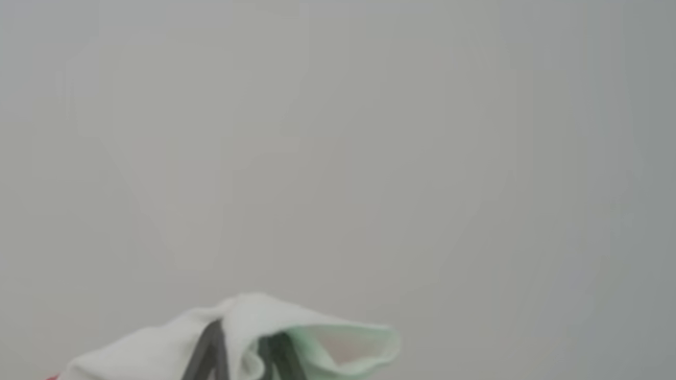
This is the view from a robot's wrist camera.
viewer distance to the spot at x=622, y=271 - 51.5 cm
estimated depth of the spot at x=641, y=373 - 53.7 cm
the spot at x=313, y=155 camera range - 50.5 cm
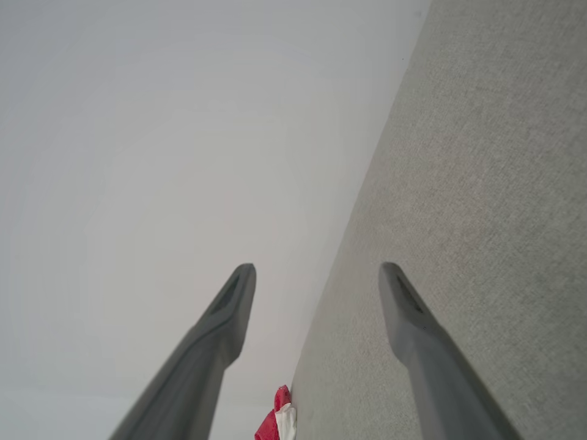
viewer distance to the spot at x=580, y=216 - 12.2 cm
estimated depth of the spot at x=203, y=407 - 7.2 cm
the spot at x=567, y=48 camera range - 13.8 cm
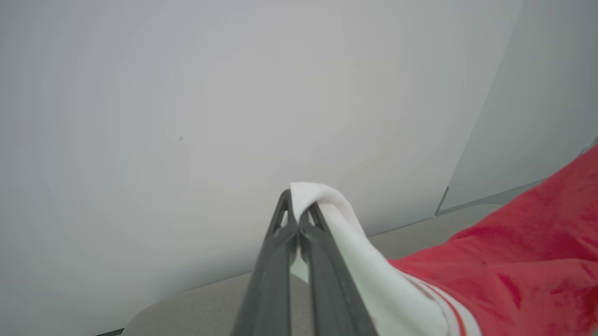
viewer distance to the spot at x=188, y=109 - 41.0 cm
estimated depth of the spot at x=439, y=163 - 65.7 cm
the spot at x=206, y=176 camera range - 49.2 cm
